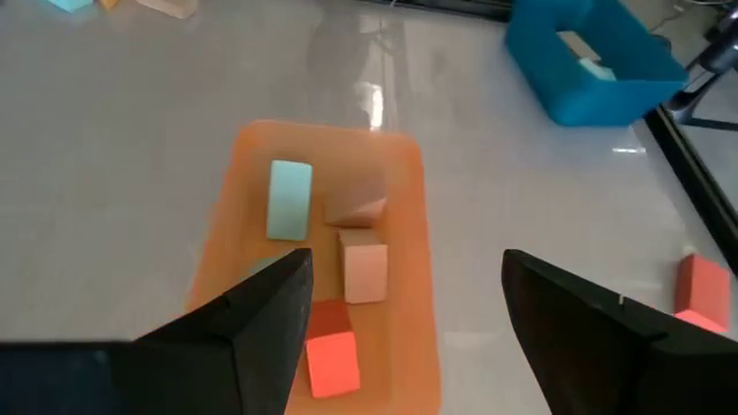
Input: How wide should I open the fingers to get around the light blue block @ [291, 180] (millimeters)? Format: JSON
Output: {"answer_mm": 29}
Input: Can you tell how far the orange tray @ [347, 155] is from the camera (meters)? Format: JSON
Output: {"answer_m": 0.276}
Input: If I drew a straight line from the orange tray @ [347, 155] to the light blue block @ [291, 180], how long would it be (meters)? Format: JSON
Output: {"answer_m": 0.045}
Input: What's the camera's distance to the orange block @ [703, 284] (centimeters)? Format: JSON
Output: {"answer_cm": 30.1}
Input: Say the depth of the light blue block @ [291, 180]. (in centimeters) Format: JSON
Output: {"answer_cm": 27.2}
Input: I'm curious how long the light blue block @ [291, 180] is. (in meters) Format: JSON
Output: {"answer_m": 0.057}
